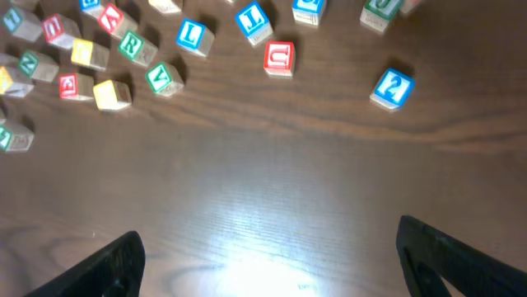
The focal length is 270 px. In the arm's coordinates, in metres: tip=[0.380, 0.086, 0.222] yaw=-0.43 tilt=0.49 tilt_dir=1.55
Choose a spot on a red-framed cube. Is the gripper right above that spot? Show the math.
Red-framed cube: at (278, 61)
Where the gripper would land: (301, 179)
Error right in the picture ≈ -0.022 m
Error up in the picture ≈ 0.131 m
Picture right, in the arm's axes = (cos(yaw), sin(yaw)) = (cos(-0.43), sin(-0.43)) = (0.909, -0.417)
Picture up, in the arm's axes = (-sin(yaw), cos(yaw)) = (0.417, 0.909)
Move = error right × picture right + error up × picture up = -0.022 × (0.909, -0.417) + 0.131 × (0.417, 0.909) = (0.035, 0.128) m
Target = tip + move = (0.380, 0.086) + (0.035, 0.128) = (0.415, 0.214) m
Distance to move = √(0.035² + 0.128²) = 0.133 m
Lined up (within 0.02 m)? 0.133 ≥ 0.02, so no
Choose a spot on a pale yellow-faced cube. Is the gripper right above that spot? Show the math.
Pale yellow-faced cube: at (110, 91)
Where the gripper would land: (301, 179)
Error right in the picture ≈ -0.239 m
Error up in the picture ≈ 0.108 m
Picture right, in the arm's axes = (cos(yaw), sin(yaw)) = (cos(-0.43), sin(-0.43)) = (0.909, -0.417)
Picture up, in the arm's axes = (-sin(yaw), cos(yaw)) = (0.417, 0.909)
Move = error right × picture right + error up × picture up = -0.239 × (0.909, -0.417) + 0.108 × (0.417, 0.909) = (-0.172, 0.198) m
Target = tip + move = (0.380, 0.086) + (-0.172, 0.198) = (0.208, 0.284) m
Distance to move = √((-0.172)² + 0.198²) = 0.262 m
Lined up (within 0.02 m)? 0.262 ≥ 0.02, so no
